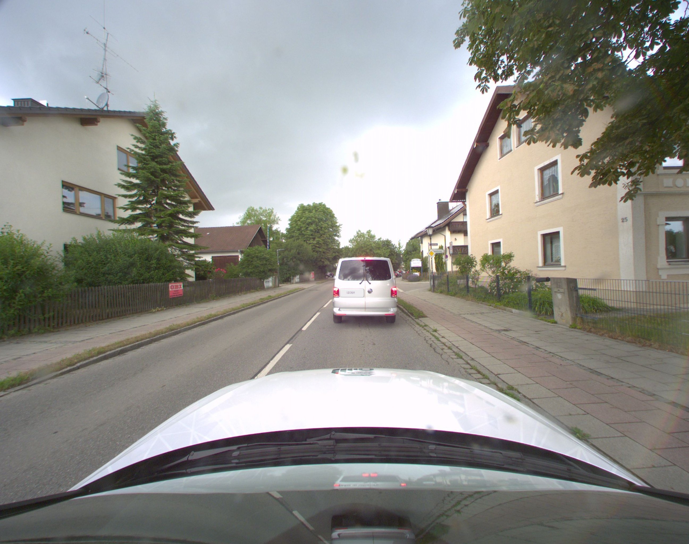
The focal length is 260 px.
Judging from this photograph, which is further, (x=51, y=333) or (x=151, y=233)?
(x=151, y=233)

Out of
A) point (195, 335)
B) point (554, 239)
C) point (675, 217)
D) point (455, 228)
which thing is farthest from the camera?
point (455, 228)

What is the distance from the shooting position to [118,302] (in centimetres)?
844

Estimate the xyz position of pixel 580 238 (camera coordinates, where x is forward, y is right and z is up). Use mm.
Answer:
(9303, 8354, 1149)

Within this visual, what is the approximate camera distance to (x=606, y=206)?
27.4 feet

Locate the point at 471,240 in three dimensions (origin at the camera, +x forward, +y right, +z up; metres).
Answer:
(16.86, 7.97, 1.92)

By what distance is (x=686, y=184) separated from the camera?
7.79m

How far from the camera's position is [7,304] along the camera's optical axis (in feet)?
18.6

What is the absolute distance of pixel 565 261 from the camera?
997 cm

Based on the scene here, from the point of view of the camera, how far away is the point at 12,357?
183 inches

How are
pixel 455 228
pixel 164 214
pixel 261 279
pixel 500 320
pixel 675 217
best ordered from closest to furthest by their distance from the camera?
pixel 500 320 → pixel 675 217 → pixel 164 214 → pixel 261 279 → pixel 455 228

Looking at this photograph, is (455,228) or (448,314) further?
(455,228)

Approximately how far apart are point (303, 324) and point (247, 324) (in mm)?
1676

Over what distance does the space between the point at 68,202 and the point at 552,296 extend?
1883cm

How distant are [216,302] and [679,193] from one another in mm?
17952

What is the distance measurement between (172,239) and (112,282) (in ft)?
10.9

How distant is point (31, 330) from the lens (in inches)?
243

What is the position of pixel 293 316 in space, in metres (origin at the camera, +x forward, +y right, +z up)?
(9.00, -1.95, -1.58)

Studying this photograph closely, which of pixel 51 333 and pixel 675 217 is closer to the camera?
pixel 51 333

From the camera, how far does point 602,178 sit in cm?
401

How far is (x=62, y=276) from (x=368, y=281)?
7.83m

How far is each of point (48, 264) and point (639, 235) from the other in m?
16.3

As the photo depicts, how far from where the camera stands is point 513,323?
6.65 metres
